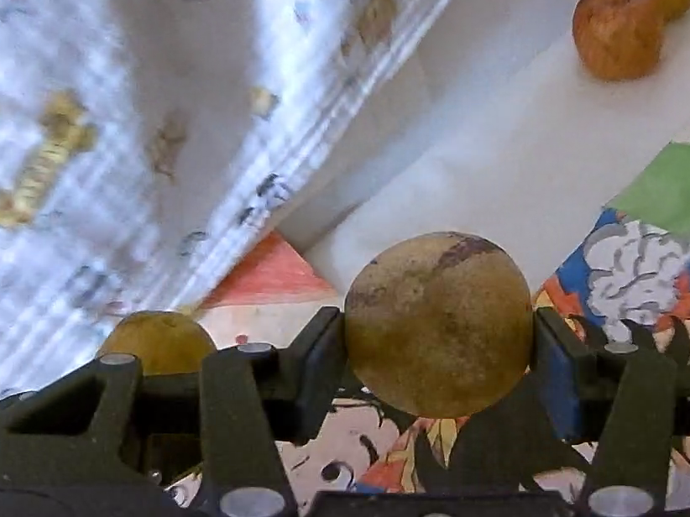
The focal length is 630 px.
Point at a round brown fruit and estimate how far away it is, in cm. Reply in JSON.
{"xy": [441, 306], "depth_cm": 12.6}
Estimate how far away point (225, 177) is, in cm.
30.9
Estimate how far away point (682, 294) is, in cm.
28.0
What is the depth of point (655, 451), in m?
0.06
